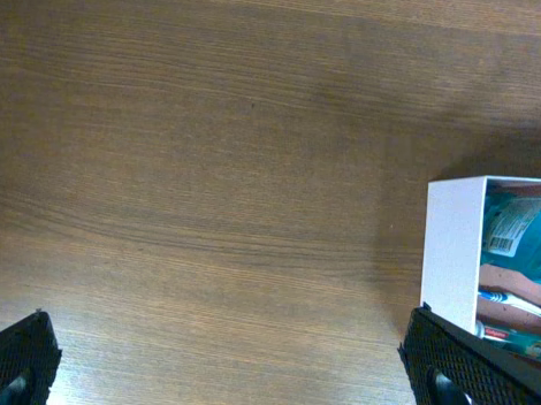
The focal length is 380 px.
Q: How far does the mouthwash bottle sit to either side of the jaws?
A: Close to 22.6 cm to the right.
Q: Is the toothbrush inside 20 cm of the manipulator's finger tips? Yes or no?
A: No
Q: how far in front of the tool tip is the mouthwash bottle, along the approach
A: About 16.4 cm.
